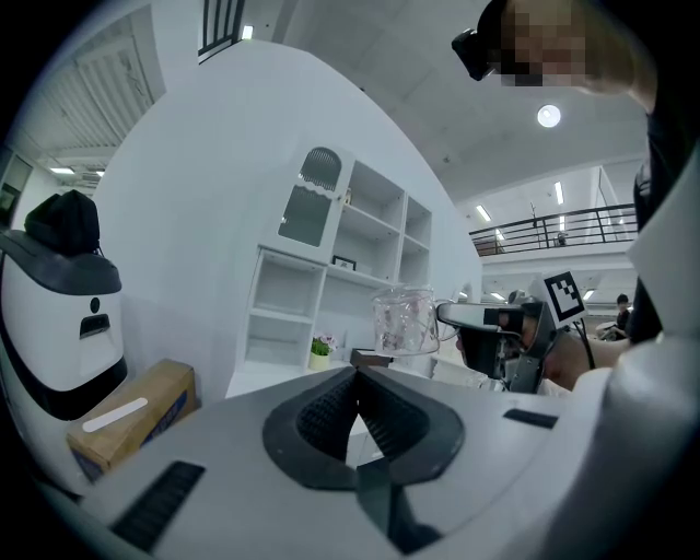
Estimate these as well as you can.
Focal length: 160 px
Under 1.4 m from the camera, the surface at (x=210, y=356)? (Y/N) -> Y
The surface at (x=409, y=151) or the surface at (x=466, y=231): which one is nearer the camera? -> the surface at (x=409, y=151)
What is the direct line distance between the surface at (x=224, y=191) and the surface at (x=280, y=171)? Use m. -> 0.35 m
